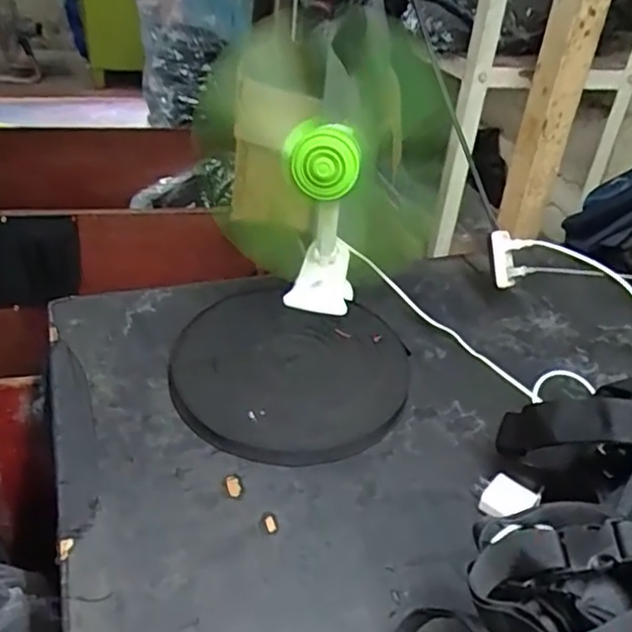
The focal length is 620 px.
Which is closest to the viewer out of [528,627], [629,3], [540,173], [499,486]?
[528,627]

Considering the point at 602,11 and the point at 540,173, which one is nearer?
the point at 602,11

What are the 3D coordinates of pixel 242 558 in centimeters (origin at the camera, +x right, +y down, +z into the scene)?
(-6.5, 21.5, 55.3)

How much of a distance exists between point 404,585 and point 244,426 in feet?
0.746

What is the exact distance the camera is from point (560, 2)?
3.469 ft

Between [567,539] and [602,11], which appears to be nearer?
[567,539]

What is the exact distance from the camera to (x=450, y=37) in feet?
4.235

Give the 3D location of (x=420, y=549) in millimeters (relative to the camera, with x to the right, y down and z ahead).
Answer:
(97, 218, 582)

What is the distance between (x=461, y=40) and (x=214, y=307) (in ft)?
2.817

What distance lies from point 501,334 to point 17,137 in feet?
5.014

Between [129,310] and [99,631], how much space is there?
0.444 m

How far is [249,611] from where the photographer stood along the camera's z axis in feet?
1.688

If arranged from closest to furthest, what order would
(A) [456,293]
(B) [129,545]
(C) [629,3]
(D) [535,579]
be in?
1. (D) [535,579]
2. (B) [129,545]
3. (A) [456,293]
4. (C) [629,3]

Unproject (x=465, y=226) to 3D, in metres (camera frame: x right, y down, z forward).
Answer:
(0.390, -0.234, 1.632)

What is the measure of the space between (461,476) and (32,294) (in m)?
1.223

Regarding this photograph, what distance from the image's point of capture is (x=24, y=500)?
1110 millimetres

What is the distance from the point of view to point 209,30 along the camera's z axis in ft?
7.543

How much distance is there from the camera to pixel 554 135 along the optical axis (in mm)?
1164

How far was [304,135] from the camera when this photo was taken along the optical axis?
671 mm

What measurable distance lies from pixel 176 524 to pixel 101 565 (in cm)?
7.2

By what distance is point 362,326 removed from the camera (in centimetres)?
79.8

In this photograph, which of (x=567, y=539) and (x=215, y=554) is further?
(x=215, y=554)

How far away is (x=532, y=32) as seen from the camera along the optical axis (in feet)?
4.125
